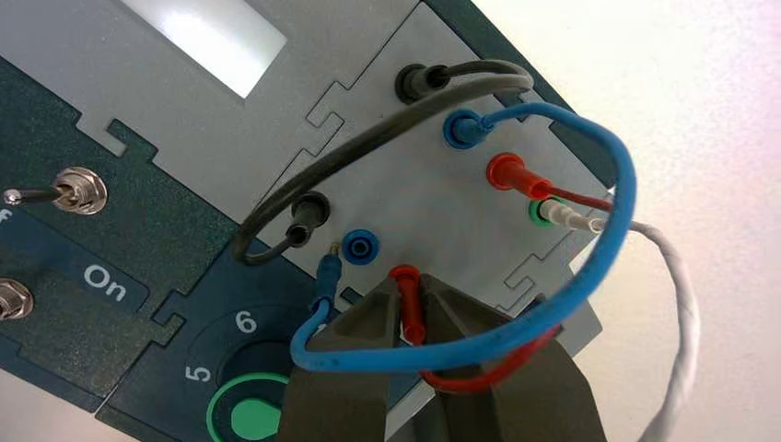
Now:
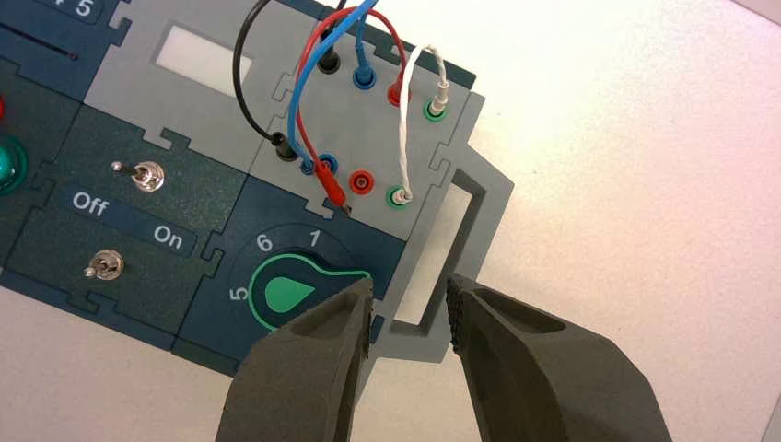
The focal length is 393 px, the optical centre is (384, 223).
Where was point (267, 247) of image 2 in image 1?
[249, 328]
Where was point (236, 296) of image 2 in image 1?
[193, 375]
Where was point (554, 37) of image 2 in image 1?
[728, 78]
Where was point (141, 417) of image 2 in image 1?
hidden
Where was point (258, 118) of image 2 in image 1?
[276, 149]
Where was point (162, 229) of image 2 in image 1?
[97, 271]
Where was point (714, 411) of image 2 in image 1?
out of view
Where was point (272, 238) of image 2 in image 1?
[257, 319]
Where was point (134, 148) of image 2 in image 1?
[59, 138]
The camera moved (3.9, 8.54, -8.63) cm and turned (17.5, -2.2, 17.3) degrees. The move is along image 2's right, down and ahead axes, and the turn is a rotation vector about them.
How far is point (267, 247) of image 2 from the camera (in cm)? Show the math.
Same point in image 1: (249, 328)
Lens distortion: small
Without the rotation = (249, 328) rotated by (-17.5, 2.2, -17.3) degrees = (308, 510)
Disparity in y = 510 − 247 = 263 px
Pixels from centre = 510 − 223 = 287 px
Depth = (focal length × move down − pixels from centre × move ahead) ÷ disparity = (393 × 8.54 − 287 × (-8.63)) ÷ 263 = (3356.22 − (-2476.81)) ÷ 263 = 5833.03 ÷ 263 = 22.2 cm
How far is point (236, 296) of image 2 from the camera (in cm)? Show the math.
Same point in image 1: (193, 375)
Lens distortion: small
Without the rotation = (193, 375) rotated by (-17.5, 2.2, -17.3) degrees = (256, 594)
Disparity in y = 594 − 296 = 298 px
Pixels from centre = 594 − 223 = 371 px
Depth = (focal length × move down − pixels from centre × move ahead) ÷ disparity = (393 × 8.54 − 371 × (-8.63)) ÷ 298 = (3356.22 − (-3201.73)) ÷ 298 = 6557.95 ÷ 298 = 22.0 cm
